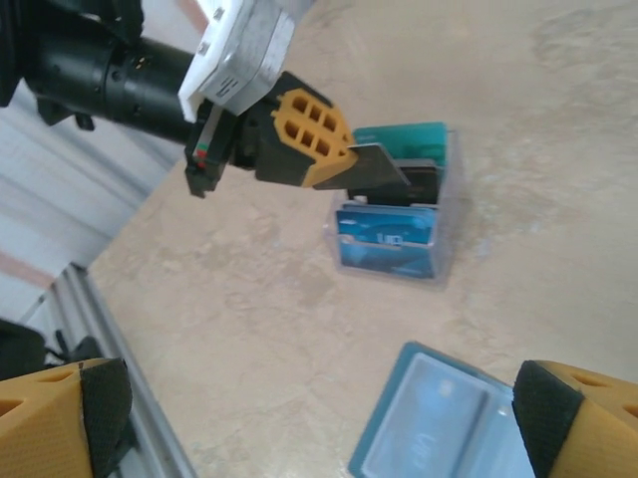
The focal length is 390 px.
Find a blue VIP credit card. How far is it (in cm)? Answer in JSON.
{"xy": [386, 239], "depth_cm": 33.3}
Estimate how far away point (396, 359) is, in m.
0.31
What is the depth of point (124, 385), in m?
0.09
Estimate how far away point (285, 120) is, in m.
0.23
